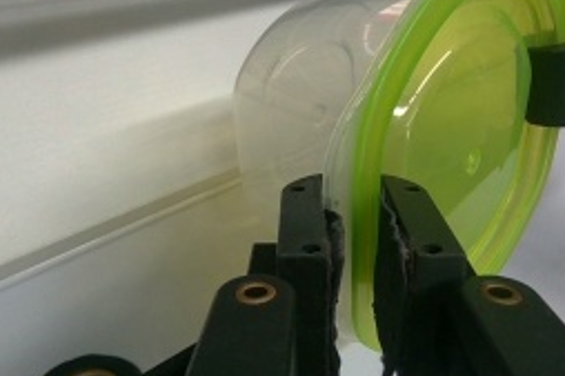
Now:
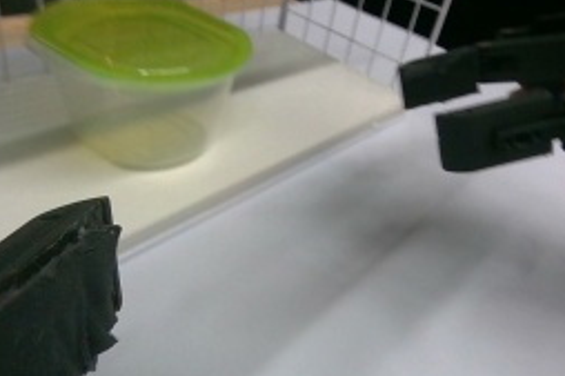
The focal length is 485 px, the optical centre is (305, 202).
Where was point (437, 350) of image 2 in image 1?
out of view
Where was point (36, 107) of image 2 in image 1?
out of view
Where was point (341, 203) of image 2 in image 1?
hidden
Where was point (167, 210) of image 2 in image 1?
[180, 177]
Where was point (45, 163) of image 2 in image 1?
[24, 76]
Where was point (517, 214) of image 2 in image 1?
out of view
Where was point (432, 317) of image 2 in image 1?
out of view
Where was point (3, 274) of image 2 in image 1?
on the gripper
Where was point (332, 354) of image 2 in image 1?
out of view
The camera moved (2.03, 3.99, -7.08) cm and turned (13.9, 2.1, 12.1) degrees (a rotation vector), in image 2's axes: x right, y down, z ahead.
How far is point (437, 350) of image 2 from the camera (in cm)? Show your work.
In image 1: out of view, so can't triangulate
Depth by eye ≈ 22.8 cm
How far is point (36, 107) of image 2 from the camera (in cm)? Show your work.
In image 1: out of view, so can't triangulate
Depth by eye ≈ 28.3 cm
